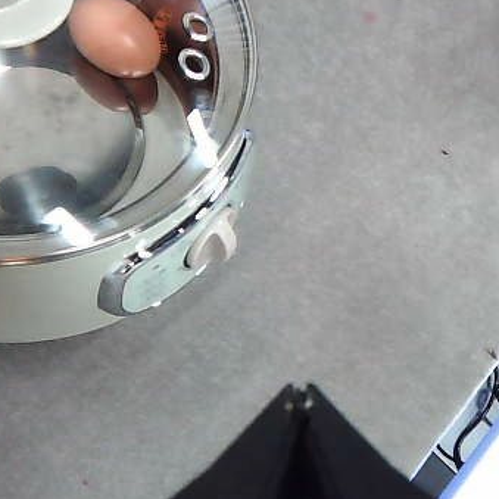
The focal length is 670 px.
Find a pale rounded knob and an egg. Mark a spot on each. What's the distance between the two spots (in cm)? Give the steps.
Pale rounded knob: at (215, 248), depth ≈ 35.5 cm
Egg: at (114, 34), depth ≈ 39.3 cm
Difference across the image ≈ 14.2 cm
Depth difference = 39.3 - 35.5 = 3.8 cm
Straight-line distance = √(difference across the image² + depth difference²) = √(14.2² + 3.8²) = 14.7 cm
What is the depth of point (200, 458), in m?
0.400
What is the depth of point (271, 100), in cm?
50.1
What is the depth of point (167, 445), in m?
0.398
